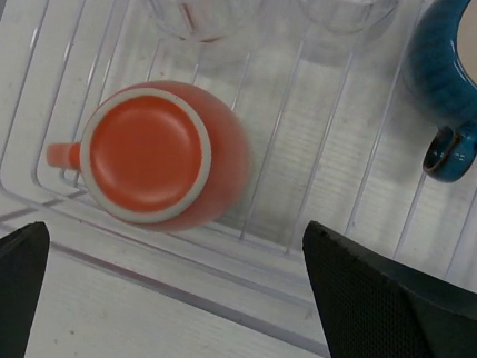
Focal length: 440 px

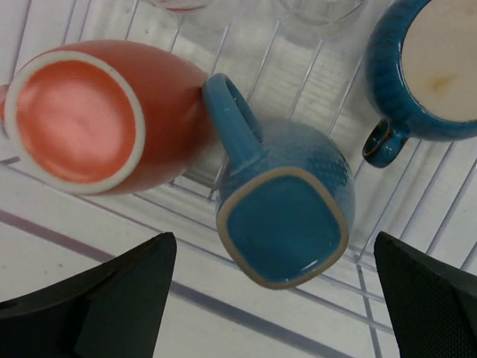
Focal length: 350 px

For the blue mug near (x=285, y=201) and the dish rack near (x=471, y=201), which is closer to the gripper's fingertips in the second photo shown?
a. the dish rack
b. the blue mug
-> b.
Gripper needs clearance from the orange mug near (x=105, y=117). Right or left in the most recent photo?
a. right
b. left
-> a.
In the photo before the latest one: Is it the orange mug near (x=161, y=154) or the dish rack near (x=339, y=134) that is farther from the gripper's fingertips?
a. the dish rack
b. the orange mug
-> a.
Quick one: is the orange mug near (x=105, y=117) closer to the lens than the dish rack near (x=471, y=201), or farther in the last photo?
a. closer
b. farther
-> a.
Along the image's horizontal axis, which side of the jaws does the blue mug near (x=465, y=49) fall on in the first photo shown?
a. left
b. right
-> b.
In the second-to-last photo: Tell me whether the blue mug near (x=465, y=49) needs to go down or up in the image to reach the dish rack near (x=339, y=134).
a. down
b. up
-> a.
